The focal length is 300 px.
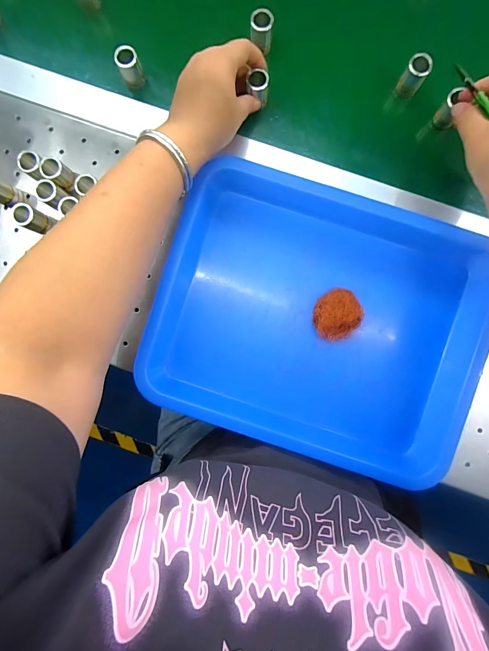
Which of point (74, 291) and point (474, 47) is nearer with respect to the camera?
point (74, 291)

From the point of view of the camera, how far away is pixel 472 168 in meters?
0.260

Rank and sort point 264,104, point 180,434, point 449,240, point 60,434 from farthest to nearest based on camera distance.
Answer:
1. point 180,434
2. point 264,104
3. point 449,240
4. point 60,434

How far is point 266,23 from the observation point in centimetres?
30.8

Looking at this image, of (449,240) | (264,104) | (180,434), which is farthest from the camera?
(180,434)

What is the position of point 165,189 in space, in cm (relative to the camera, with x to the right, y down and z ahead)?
(-6.4, -11.0, 24.3)

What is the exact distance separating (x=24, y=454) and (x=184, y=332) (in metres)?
0.186

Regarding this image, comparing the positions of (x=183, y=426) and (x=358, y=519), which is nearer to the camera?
(x=358, y=519)

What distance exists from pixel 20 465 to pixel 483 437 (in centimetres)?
40.5

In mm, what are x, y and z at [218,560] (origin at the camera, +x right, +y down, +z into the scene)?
(-16, 143, 183)

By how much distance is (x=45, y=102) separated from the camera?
0.817m

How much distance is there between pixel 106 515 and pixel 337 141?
0.409 m

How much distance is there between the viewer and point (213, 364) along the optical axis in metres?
0.339

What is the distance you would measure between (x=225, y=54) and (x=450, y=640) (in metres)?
0.425

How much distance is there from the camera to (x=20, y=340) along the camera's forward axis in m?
0.177

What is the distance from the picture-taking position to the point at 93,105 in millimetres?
874

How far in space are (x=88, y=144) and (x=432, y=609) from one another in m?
0.479

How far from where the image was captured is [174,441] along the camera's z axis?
470 mm

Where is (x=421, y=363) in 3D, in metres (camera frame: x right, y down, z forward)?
(0.193, 0.041, 0.327)

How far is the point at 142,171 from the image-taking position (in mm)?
231

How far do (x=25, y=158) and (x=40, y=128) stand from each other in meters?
0.057

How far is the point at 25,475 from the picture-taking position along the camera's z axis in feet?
0.510

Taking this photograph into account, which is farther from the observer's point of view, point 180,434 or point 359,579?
point 180,434
